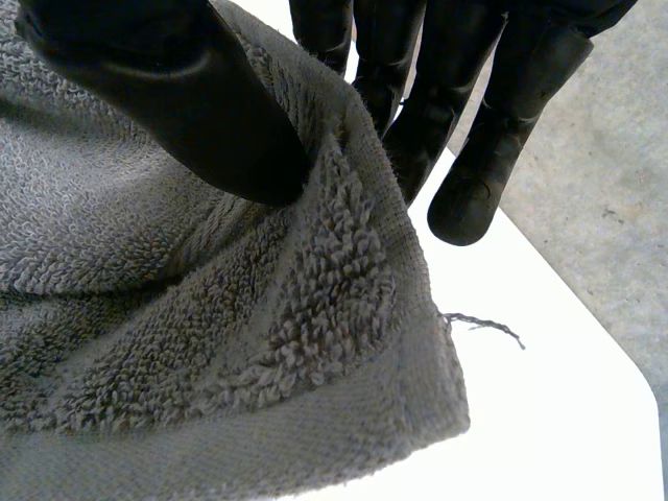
Q: Distance of the spot at pixel 554,119 from camera < 9 inches? (Y/N)
A: N
Q: So how far away from us is the spot at pixel 535,302 in this picture? A rough figure will do.
A: 21 inches, roughly.
Q: For the spot at pixel 577,117 and the spot at pixel 528,478, how much farther from the camera is the first? A rough figure will do.
A: 7 inches behind.
